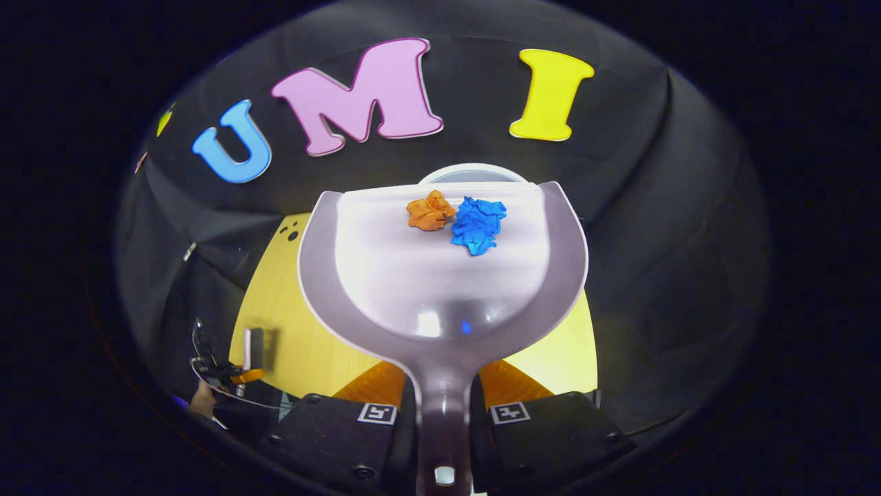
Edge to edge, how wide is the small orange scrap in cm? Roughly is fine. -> 4 centimeters
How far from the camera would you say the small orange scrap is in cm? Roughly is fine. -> 16 centimeters
